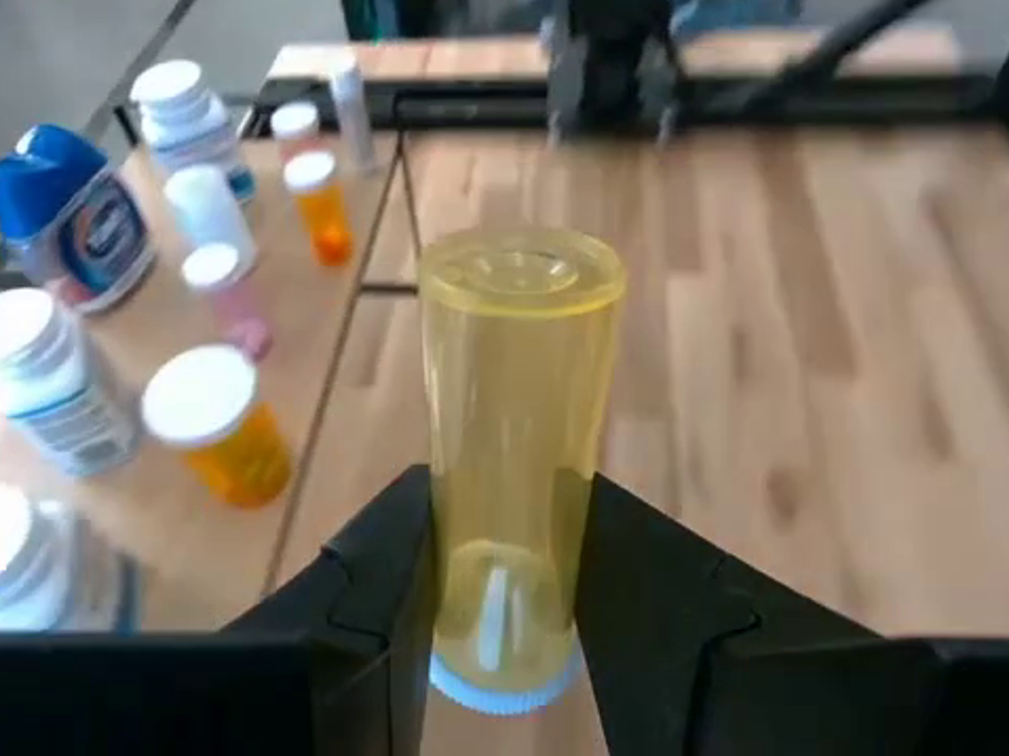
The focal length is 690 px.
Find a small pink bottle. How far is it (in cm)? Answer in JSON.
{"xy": [214, 269], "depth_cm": 32.2}
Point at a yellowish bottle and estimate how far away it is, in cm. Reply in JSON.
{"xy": [518, 284], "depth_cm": 7.7}
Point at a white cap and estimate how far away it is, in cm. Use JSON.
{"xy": [199, 398], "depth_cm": 26.9}
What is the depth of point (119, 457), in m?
0.33
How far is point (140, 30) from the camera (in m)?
2.79
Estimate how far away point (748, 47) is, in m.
0.74
